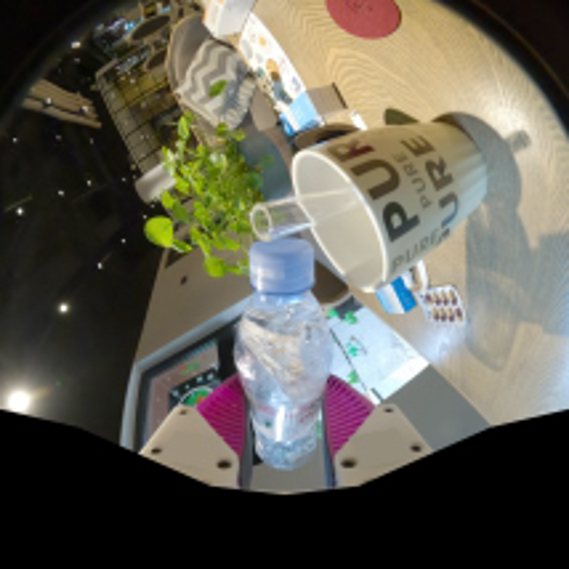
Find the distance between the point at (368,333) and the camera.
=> approx. 1358 mm
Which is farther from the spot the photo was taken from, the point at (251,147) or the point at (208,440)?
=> the point at (251,147)
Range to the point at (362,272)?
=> approx. 130 mm
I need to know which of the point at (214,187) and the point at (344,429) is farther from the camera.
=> the point at (214,187)
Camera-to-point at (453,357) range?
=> approx. 260 mm
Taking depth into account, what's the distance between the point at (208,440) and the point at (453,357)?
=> approx. 338 mm
